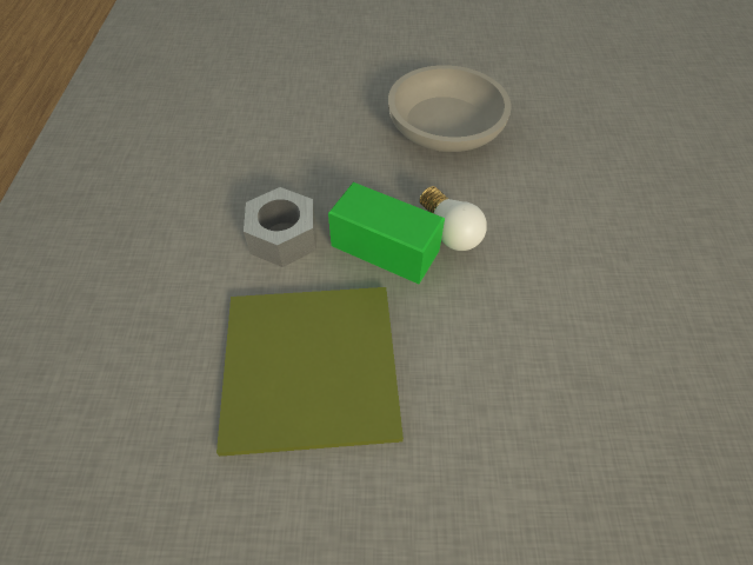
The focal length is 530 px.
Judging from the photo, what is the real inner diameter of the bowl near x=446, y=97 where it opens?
75 mm
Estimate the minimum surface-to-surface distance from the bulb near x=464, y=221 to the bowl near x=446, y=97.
37 mm
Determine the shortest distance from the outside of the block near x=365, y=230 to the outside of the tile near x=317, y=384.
13 mm
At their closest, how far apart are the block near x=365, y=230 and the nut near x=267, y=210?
9 mm
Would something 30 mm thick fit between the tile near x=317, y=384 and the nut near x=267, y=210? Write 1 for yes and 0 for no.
0
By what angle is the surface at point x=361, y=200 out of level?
0°
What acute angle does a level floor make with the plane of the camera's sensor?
35°
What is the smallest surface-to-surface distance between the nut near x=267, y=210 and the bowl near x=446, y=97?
84 mm
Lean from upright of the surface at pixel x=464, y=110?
90°
